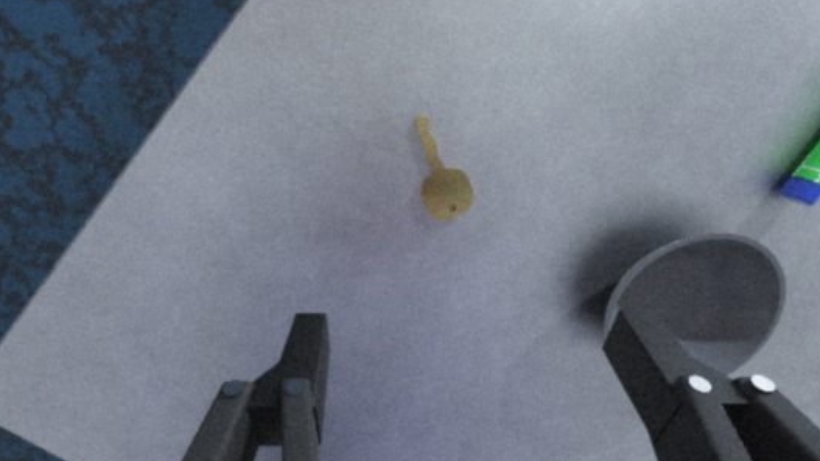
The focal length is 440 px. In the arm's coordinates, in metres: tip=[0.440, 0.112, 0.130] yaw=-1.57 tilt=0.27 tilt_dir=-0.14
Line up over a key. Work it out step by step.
Key: pixel (442, 181)
Going straight down, the gripper lands at: (417, 221)
Error right in the picture ≈ 0.012 m
Error up in the picture ≈ 0.023 m
Picture right, in the arm's axes = (cos(yaw), sin(yaw)) = (cos(-1.57), sin(-1.57)) = (0.001, -1.000)
Picture up, in the arm's axes = (-sin(yaw), cos(yaw)) = (1.000, 0.001)
Move = error right * picture right + error up * picture up = 0.012 * (0.001, -1.000) + 0.023 * (1.000, 0.001) = (0.023, -0.012) m
New position = tip + move = (0.440, 0.112) + (0.023, -0.012) = (0.463, 0.100) m
Length of the move = sqrt(0.023^2 + (-0.012)^2) = 0.026 m
Already lined up (within 0.02 m)? 0.026 >= 0.02, so no
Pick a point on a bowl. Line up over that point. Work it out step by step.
Bowl: pixel (708, 296)
Going straight down, the gripper lands at: (417, 221)
Error right in the picture ≈ 0.175 m
Error up in the picture ≈ -0.049 m
Picture right, in the arm's axes = (cos(yaw), sin(yaw)) = (cos(-1.57), sin(-1.57)) = (0.001, -1.000)
Picture up, in the arm's axes = (-sin(yaw), cos(yaw)) = (1.000, 0.001)
Move = error right * picture right + error up * picture up = 0.175 * (0.001, -1.000) + (-0.049) * (1.000, 0.001) = (-0.049, -0.175) m
New position = tip + move = (0.440, 0.112) + (-0.049, -0.175) = (0.391, -0.063) m
Length of the move = sqrt((-0.049)^2 + (-0.175)^2) = 0.182 m
Already lined up (within 0.02 m)? 0.182 >= 0.02, so no
